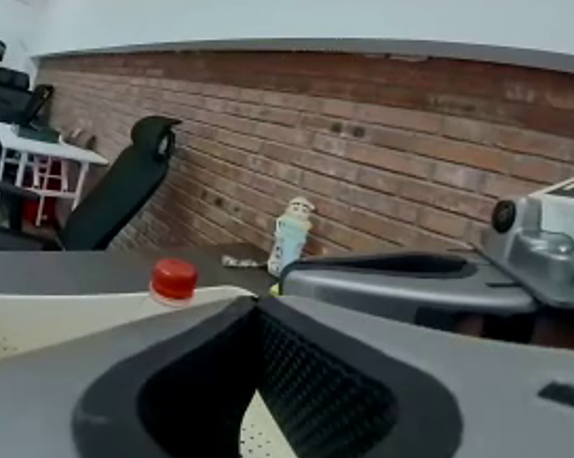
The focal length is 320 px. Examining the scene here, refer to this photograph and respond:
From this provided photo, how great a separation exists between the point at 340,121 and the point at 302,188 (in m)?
0.24

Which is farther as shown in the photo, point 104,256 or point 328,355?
point 104,256

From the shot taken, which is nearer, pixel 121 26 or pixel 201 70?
pixel 201 70

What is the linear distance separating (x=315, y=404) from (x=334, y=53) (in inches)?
40.08

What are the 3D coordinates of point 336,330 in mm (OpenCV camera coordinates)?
(14, 29, 93)

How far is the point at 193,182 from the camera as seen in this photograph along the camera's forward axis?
1.27 meters

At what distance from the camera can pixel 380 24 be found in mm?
685

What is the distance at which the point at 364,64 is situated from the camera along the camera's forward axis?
855 mm

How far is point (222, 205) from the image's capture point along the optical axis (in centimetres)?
118.1

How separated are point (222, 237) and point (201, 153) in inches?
14.16

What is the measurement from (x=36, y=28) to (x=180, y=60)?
146.31 inches

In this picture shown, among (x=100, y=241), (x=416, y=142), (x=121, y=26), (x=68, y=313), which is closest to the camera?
(x=68, y=313)

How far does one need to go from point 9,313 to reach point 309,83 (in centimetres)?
97.0

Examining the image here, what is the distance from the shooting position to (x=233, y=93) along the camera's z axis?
1141 millimetres

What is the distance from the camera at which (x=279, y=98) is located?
1024 millimetres

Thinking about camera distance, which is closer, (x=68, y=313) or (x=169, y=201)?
(x=68, y=313)

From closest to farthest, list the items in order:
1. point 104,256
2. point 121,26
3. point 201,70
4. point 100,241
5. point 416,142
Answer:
point 104,256
point 416,142
point 100,241
point 201,70
point 121,26

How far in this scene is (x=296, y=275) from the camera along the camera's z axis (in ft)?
0.50

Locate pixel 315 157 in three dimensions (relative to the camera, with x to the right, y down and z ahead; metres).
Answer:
(0.090, -0.216, 0.964)

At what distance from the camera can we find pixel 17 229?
112.4 cm

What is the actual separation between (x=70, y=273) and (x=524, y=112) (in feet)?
3.46

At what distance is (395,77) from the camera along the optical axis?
31.91 inches

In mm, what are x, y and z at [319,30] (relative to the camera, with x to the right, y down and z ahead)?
(105, -545, 777)
